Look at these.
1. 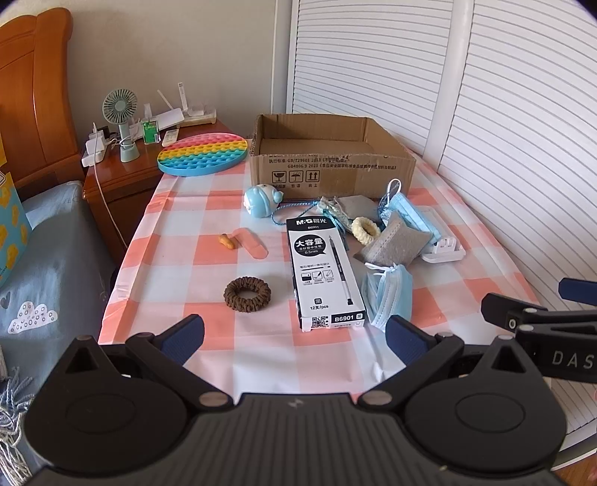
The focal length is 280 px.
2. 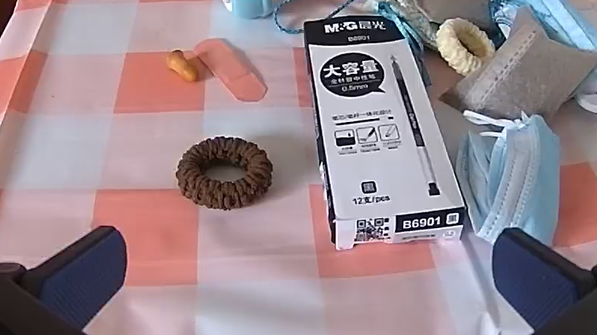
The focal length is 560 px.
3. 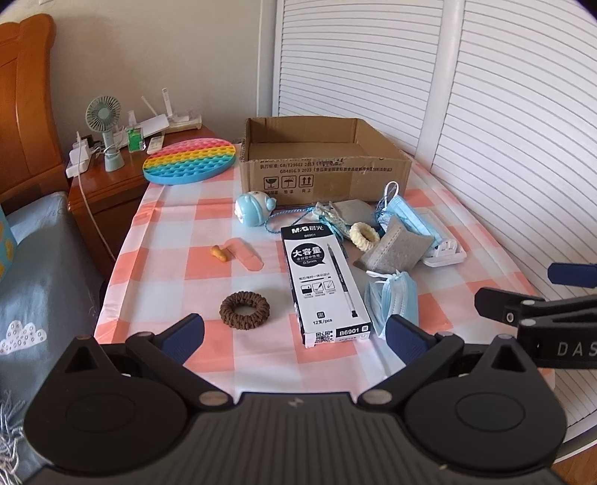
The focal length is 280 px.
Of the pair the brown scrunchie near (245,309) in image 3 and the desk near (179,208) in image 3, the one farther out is the desk.
